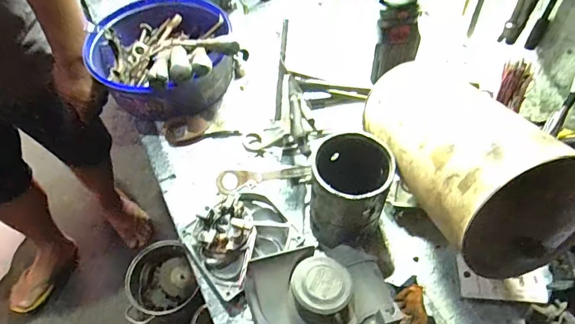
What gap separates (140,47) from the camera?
714 millimetres

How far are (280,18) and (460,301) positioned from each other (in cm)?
61.2

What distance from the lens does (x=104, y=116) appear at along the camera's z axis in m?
1.675

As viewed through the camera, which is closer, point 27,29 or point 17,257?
point 27,29

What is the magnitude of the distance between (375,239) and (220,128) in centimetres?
29.1

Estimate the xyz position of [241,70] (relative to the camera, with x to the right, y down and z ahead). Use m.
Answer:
(-0.080, -0.160, 0.722)

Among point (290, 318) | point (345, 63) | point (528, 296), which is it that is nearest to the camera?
point (290, 318)

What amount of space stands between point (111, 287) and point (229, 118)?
1.014 metres

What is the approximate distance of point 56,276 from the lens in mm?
1394

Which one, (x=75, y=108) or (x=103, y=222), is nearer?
(x=75, y=108)

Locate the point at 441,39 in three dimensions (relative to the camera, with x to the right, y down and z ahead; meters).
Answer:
(0.291, -0.231, 0.767)

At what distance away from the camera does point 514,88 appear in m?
0.459

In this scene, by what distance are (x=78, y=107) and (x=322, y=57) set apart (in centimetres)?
54.9

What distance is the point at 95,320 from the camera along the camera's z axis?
4.352 ft

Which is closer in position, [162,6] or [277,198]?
[277,198]

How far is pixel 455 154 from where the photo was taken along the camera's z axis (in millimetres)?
350

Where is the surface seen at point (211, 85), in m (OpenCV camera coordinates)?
(-0.119, -0.119, 0.648)

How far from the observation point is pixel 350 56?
0.741 metres

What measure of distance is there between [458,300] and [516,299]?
6.3 cm

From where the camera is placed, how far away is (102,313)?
1.339 metres

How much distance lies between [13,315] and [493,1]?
1658mm

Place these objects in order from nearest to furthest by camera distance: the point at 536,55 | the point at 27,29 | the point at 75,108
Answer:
the point at 536,55, the point at 27,29, the point at 75,108

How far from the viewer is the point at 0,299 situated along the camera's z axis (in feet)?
4.671
